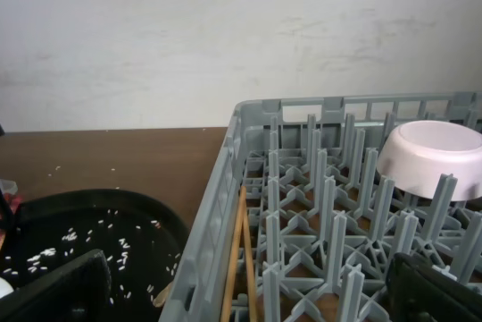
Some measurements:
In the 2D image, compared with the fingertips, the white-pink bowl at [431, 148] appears higher.
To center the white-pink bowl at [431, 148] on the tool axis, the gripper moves 0.195 m right and 0.042 m down.
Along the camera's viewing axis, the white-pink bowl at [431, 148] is 0.301 m out.
